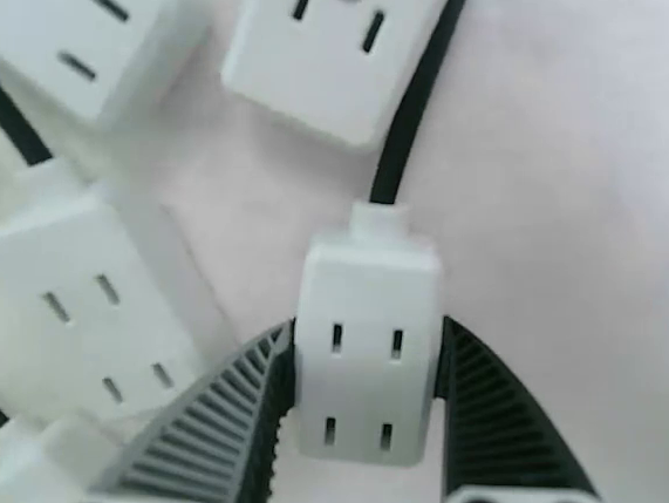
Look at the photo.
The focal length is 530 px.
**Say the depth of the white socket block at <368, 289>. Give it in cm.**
10.0 cm

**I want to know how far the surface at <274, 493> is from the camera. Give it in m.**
0.146 m

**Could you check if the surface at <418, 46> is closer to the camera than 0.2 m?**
yes

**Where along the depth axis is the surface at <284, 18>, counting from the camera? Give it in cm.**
8.7 cm

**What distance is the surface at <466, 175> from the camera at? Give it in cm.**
11.4 cm

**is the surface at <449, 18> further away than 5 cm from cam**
yes

